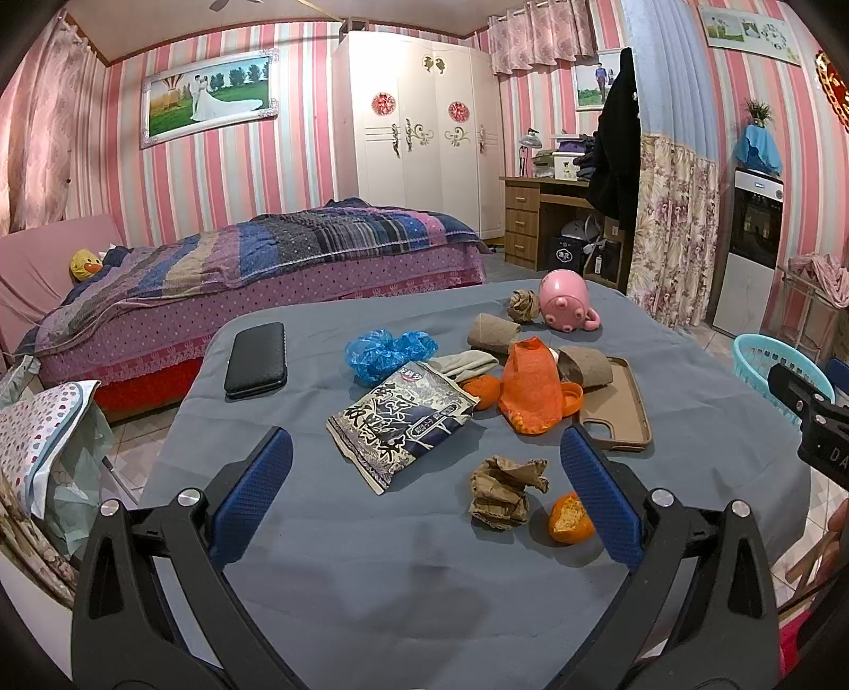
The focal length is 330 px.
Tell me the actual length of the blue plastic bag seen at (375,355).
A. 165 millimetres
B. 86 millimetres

B.

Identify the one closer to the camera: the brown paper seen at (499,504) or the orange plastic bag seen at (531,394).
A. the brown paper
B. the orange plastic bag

A.

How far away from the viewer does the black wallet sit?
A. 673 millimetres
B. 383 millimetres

B.

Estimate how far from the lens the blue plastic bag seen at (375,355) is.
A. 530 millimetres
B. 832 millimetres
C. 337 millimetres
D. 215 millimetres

C.

